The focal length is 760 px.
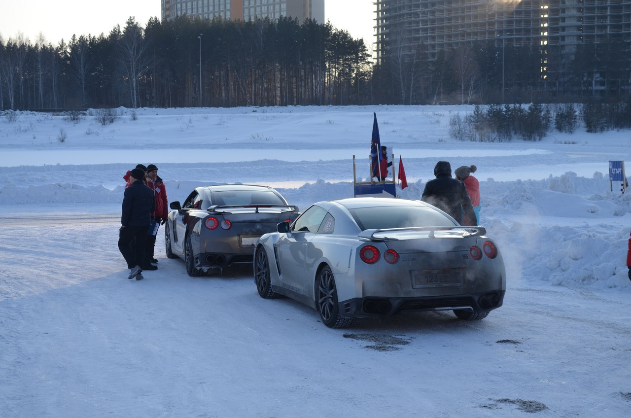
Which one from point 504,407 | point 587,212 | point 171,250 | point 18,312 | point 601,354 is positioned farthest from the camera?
point 587,212

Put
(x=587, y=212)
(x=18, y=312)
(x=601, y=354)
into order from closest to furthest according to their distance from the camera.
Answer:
(x=601, y=354)
(x=18, y=312)
(x=587, y=212)

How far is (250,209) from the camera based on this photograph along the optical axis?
37.0 ft

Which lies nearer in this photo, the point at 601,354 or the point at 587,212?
the point at 601,354

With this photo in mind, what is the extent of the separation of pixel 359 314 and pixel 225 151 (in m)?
38.9

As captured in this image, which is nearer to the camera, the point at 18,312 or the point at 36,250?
the point at 18,312

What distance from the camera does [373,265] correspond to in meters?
7.23

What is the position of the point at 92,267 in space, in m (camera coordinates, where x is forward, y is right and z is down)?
(12.05, -3.52, 0.92)

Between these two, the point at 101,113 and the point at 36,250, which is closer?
the point at 36,250

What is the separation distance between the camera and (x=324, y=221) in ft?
27.7

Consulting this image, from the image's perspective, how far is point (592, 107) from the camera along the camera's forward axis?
228ft

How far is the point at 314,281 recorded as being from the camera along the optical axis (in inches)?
320

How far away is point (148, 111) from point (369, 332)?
234ft

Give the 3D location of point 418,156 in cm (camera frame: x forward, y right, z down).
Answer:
(4138, 560, -287)

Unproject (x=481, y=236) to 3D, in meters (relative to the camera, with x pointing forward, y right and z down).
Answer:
(7.67, 1.67, 0.28)

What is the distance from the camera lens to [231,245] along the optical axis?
10992mm

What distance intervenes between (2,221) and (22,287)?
366 inches

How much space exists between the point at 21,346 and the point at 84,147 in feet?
147

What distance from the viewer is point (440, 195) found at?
10711 mm

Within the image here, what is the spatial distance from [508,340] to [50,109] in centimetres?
7867

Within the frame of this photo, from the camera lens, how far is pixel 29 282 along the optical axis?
10570mm

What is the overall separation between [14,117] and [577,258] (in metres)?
63.7

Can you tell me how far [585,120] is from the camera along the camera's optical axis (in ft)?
223
